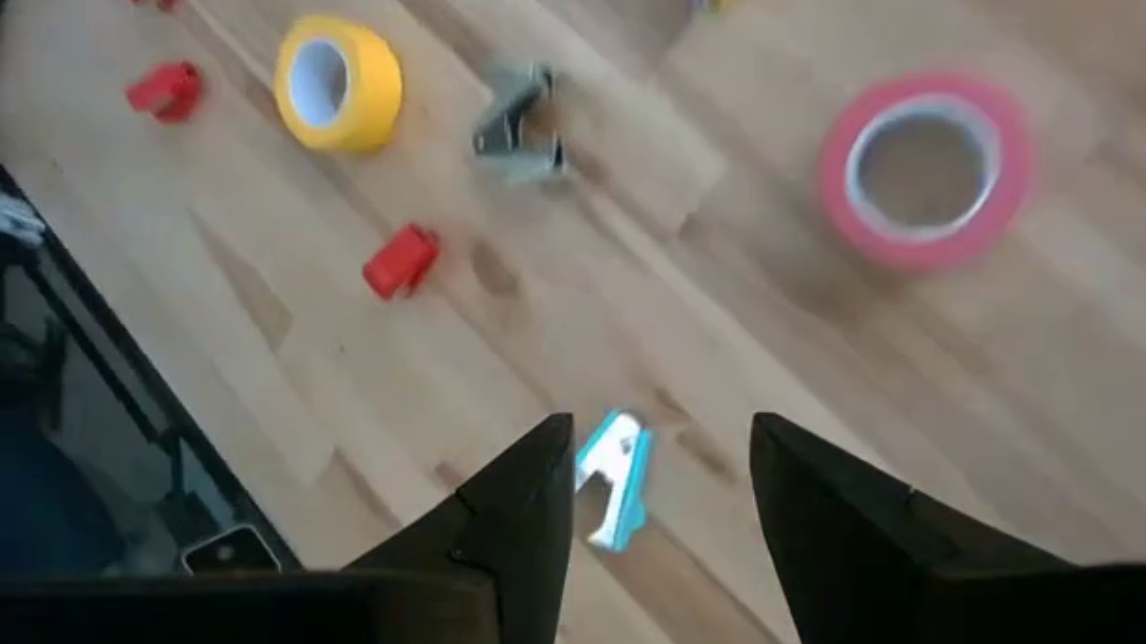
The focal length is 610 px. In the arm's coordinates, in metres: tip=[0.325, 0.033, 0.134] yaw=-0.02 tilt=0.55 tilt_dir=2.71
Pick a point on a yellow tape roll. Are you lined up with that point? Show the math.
Yellow tape roll: pixel (341, 81)
Where the gripper would land: (826, 330)
Gap right in the picture ≈ -0.240 m
Gap up in the picture ≈ 0.114 m
Picture right, in the arm's axes = (cos(yaw), sin(yaw)) = (cos(-0.02), sin(-0.02)) = (1.000, -0.020)
Picture up, in the arm's axes = (-sin(yaw), cos(yaw)) = (0.020, 1.000)
Move = gap right × picture right + gap up × picture up = -0.240 × (1.000, -0.020) + 0.114 × (0.020, 1.000) = (-0.238, 0.119) m
Target = tip + move = (0.325, 0.033) + (-0.238, 0.119) = (0.087, 0.152) m
Length of the move = √((-0.238)² + 0.119²) = 0.266 m
Lined up (within 0.02 m)? 0.266 ≥ 0.02, so no
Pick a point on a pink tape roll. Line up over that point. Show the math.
Pink tape roll: pixel (926, 162)
Where the gripper would land: (826, 330)
Gap right in the picture ≈ 0.031 m
Gap up in the picture ≈ 0.062 m
Picture right, in the arm's axes = (cos(yaw), sin(yaw)) = (cos(-0.02), sin(-0.02)) = (1.000, -0.020)
Picture up, in the arm's axes = (-sin(yaw), cos(yaw)) = (0.020, 1.000)
Move = gap right × picture right + gap up × picture up = 0.031 × (1.000, -0.020) + 0.062 × (0.020, 1.000) = (0.032, 0.061) m
Target = tip + move = (0.325, 0.033) + (0.032, 0.061) = (0.357, 0.094) m
Length of the move = √(0.032² + 0.061²) = 0.069 m
Lined up before the move (within 0.02 m)? 0.069 ≥ 0.02, so no
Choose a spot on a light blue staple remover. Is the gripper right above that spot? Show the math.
Light blue staple remover: pixel (612, 477)
Where the gripper would land: (826, 330)
Gap right in the picture ≈ -0.089 m
Gap up in the picture ≈ -0.074 m
Picture right, in the arm's axes = (cos(yaw), sin(yaw)) = (cos(-0.02), sin(-0.02)) = (1.000, -0.020)
Picture up, in the arm's axes = (-sin(yaw), cos(yaw)) = (0.020, 1.000)
Move = gap right × picture right + gap up × picture up = -0.089 × (1.000, -0.020) + (-0.074) × (0.020, 1.000) = (-0.090, -0.072) m
Target = tip + move = (0.325, 0.033) + (-0.090, -0.072) = (0.235, -0.039) m
Length of the move = √((-0.090)² + (-0.072)²) = 0.115 m
Lined up (within 0.02 m)? 0.115 ≥ 0.02, so no
